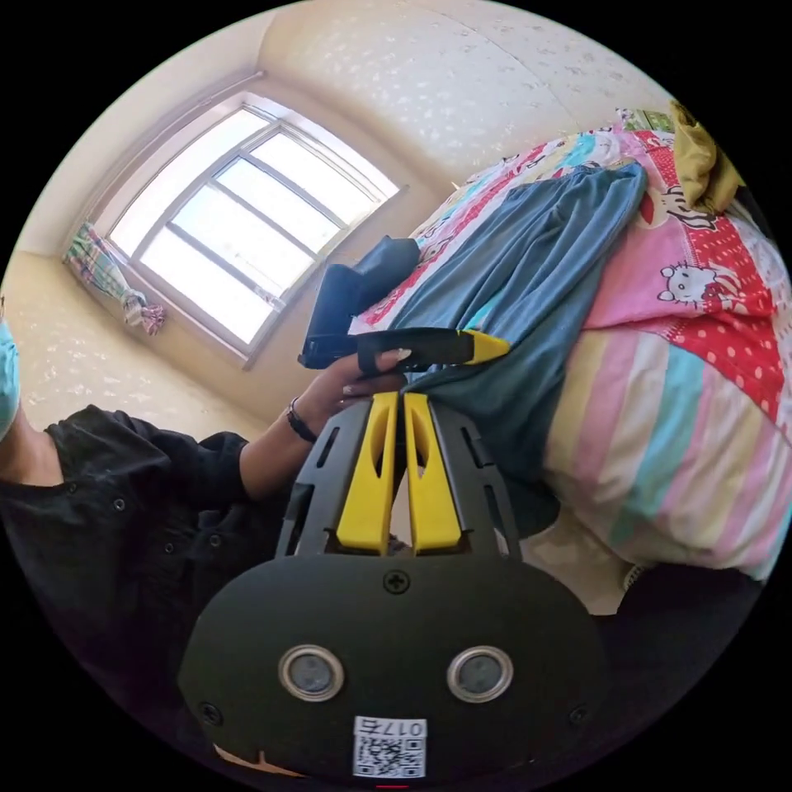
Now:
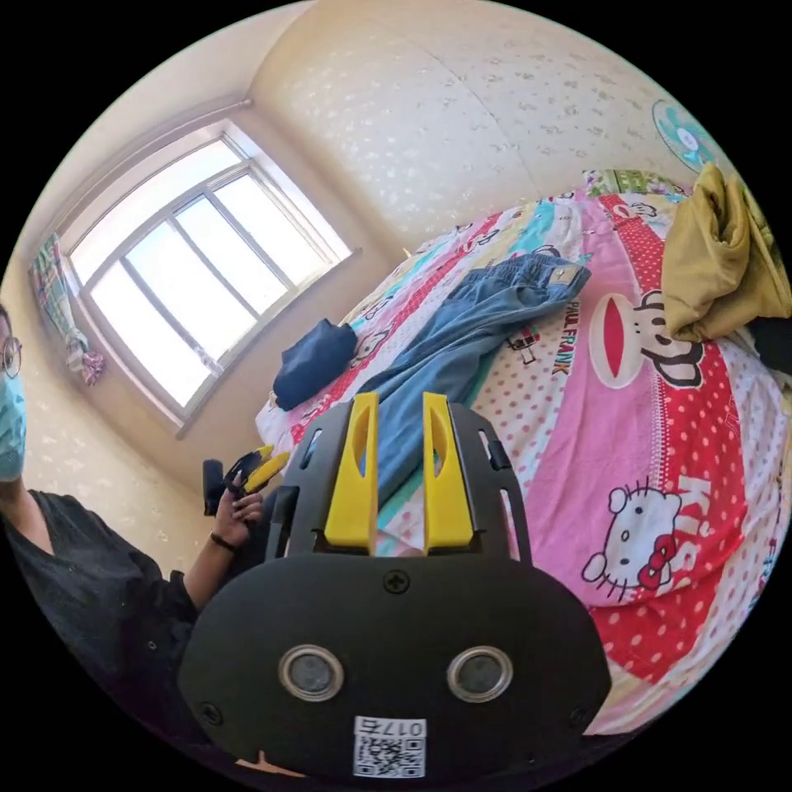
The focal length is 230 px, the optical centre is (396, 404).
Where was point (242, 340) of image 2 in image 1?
[301, 277]
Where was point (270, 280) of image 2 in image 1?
[321, 222]
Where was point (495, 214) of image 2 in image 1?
[540, 145]
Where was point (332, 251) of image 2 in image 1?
[380, 190]
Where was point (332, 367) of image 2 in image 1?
[401, 270]
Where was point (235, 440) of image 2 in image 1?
[299, 371]
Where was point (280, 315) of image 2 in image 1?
[335, 251]
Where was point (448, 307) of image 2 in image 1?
[507, 203]
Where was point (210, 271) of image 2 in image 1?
[261, 219]
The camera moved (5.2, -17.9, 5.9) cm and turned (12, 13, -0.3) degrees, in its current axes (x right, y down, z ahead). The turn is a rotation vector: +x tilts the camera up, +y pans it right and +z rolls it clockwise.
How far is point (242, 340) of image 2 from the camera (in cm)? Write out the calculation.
In image 1: (301, 277)
Lens distortion: too large to triangulate
Depth ~ 140.0 cm
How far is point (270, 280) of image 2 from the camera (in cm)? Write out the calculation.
In image 1: (321, 222)
Lens distortion: too large to triangulate
Depth ~ 152.5 cm
